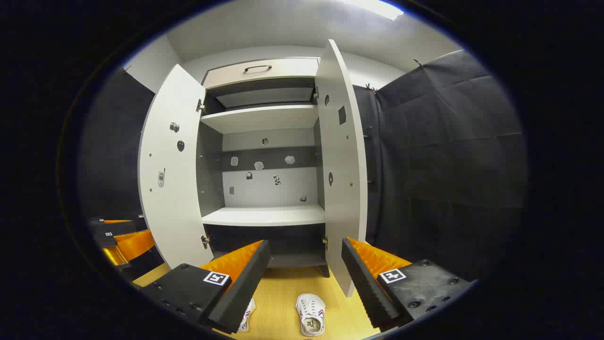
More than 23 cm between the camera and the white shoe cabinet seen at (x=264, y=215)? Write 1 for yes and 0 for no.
1
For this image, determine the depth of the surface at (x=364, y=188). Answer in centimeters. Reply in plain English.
From the viewpoint of this photo, the surface at (x=364, y=188) is 23.4 cm away.
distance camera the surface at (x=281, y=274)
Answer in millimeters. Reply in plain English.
The z-distance from the camera to the surface at (x=281, y=274) is 519 mm.
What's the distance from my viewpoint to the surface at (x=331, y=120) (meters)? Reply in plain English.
Seen from the camera, the surface at (x=331, y=120) lies at a depth of 0.366 m.
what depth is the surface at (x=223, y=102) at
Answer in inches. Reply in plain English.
In camera coordinates, the surface at (x=223, y=102) has a depth of 24.5 in.
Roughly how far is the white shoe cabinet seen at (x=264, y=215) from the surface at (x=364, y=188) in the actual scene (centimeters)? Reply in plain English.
distance from the white shoe cabinet seen at (x=264, y=215) to the surface at (x=364, y=188) is roughly 42.5 cm
